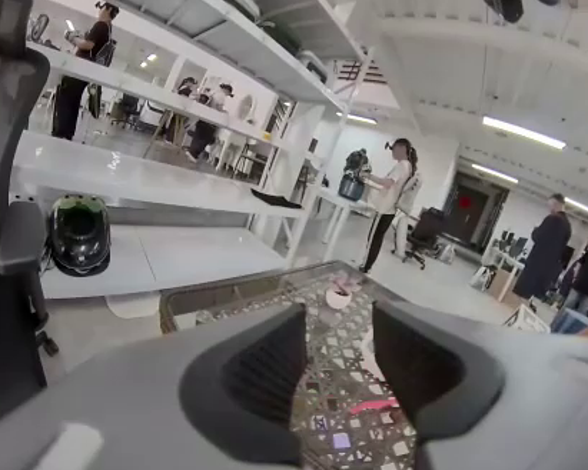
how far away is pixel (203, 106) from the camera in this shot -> 0.79 m.
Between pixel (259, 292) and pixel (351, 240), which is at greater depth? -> Pixel (351, 240).
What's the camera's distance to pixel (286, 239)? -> 2.55 m.
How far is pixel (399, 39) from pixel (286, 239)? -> 2.89 m.
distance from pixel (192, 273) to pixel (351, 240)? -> 2.73 m.
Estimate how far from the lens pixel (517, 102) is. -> 1.54 m.
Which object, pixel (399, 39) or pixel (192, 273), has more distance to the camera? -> Pixel (399, 39).
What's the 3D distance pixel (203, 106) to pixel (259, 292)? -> 0.78 m.
